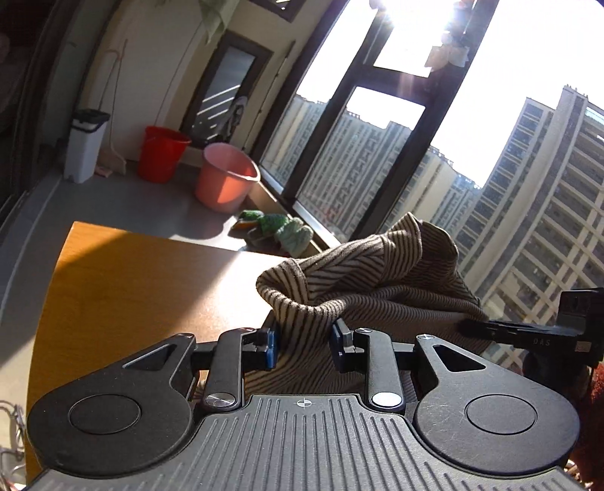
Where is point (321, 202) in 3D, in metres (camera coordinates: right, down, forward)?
(0.115, -0.286, 1.704)

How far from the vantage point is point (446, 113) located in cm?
107.3

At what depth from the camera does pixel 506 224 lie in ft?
2.880

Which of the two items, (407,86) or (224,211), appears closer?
(407,86)

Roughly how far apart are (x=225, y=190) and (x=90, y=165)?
2.967 ft

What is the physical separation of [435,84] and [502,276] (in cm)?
91.3

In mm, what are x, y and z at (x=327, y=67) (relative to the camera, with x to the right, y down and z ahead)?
(184, -1356, 1784)

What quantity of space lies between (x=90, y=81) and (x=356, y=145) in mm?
1832

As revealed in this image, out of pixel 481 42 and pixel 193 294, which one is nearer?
pixel 193 294

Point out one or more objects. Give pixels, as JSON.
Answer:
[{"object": "striped garment", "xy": [362, 280]}, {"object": "window", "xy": [378, 132]}]

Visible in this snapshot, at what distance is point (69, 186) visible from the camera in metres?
1.141

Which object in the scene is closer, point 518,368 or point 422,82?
point 518,368

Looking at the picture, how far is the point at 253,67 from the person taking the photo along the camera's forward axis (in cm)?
185.6

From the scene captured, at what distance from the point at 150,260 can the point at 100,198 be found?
133.7 centimetres

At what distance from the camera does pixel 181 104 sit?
1.794 meters

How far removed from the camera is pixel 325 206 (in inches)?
65.65

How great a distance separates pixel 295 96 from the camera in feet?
6.701

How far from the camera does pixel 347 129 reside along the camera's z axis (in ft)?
5.172
